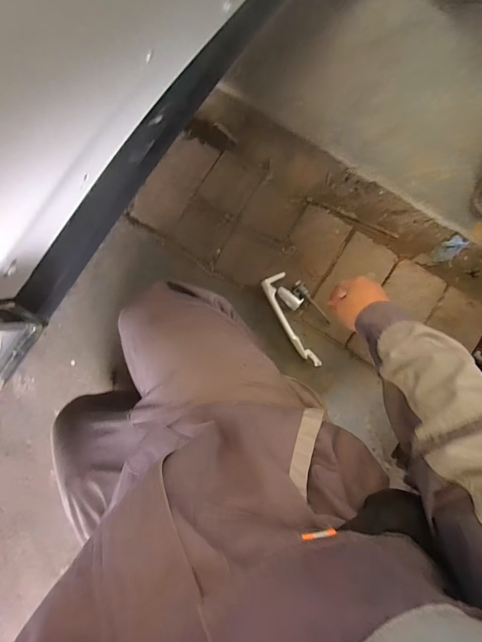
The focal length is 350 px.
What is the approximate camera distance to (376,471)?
1.358 feet

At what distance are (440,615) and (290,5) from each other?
3.496ft

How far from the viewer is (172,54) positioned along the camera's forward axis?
1.417ft

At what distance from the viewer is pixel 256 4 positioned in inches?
18.81

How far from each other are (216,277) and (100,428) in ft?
1.288

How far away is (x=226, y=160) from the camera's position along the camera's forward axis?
808mm

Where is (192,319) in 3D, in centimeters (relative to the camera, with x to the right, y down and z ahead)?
(-7.2, -0.2, 52.6)

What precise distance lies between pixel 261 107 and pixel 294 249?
34.0 cm

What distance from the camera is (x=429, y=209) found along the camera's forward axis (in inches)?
29.83

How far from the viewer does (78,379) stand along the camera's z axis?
78.5cm

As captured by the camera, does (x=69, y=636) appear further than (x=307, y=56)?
No

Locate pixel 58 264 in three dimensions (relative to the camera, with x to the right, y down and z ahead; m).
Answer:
(-0.238, -0.074, 0.461)

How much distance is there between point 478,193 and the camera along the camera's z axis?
0.739 meters

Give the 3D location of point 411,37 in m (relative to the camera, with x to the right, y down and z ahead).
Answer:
(0.378, -0.630, 0.780)

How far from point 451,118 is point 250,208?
0.482 meters

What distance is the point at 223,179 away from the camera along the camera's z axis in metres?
0.803

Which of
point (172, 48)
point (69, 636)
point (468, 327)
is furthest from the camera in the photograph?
point (468, 327)

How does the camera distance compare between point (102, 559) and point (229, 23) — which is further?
point (229, 23)

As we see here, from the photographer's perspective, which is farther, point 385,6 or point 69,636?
point 385,6

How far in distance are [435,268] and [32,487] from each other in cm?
101.5

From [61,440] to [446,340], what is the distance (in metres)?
0.617

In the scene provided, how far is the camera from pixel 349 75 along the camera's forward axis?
30.88 inches

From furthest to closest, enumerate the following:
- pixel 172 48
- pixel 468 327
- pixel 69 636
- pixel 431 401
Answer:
pixel 468 327 → pixel 172 48 → pixel 431 401 → pixel 69 636
